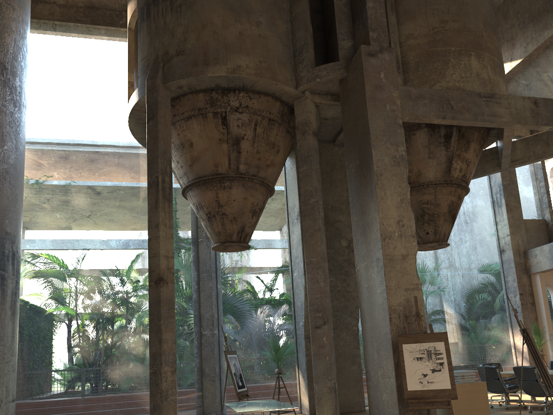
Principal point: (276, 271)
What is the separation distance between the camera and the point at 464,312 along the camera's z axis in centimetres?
5316

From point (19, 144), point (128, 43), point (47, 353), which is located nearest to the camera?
point (19, 144)

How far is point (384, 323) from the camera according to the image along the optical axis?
742 cm

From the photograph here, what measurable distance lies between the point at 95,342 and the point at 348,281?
32742 mm

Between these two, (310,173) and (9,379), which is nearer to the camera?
(9,379)

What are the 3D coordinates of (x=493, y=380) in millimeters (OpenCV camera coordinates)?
(4517, 2252, 9862)

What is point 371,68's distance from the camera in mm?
8060

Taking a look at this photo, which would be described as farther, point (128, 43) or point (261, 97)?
point (128, 43)

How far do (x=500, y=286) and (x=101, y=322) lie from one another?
4235cm

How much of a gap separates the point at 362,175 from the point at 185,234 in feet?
181

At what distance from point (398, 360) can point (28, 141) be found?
46224mm

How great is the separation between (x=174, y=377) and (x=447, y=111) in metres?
7.19

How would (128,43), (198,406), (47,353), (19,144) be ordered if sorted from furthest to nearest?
(47,353) > (198,406) > (128,43) > (19,144)

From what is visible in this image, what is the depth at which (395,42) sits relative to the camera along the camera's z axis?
9531 millimetres

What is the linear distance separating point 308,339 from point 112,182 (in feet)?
130

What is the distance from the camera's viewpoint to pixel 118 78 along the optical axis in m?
26.6

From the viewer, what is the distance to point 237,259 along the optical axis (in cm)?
6030

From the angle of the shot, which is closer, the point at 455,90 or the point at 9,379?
the point at 9,379

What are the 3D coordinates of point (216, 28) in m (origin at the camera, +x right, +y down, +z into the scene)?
(-1.10, -4.43, 8.64)

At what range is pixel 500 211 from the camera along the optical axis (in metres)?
14.7

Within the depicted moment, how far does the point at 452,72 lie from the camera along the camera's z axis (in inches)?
381

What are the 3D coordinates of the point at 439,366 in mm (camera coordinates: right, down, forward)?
(2281, 1321, 6648)

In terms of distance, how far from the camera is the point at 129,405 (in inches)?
1454
